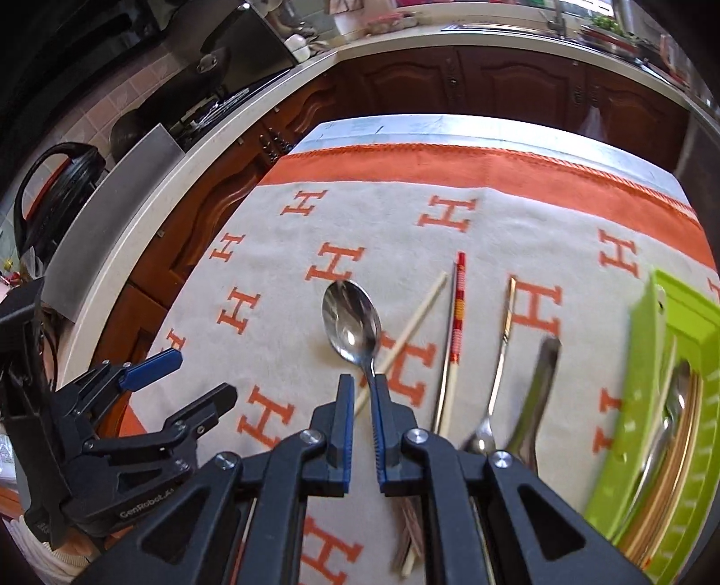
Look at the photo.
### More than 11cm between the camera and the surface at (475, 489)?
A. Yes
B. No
B. No

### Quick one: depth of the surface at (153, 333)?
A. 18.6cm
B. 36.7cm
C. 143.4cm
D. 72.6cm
B. 36.7cm

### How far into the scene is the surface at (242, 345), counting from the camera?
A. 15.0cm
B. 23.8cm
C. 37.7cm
B. 23.8cm

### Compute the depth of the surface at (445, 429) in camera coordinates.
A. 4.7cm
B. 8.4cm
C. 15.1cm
C. 15.1cm

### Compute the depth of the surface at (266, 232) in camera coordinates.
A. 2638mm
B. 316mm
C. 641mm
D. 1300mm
B. 316mm

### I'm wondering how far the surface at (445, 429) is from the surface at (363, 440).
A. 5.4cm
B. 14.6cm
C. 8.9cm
A. 5.4cm

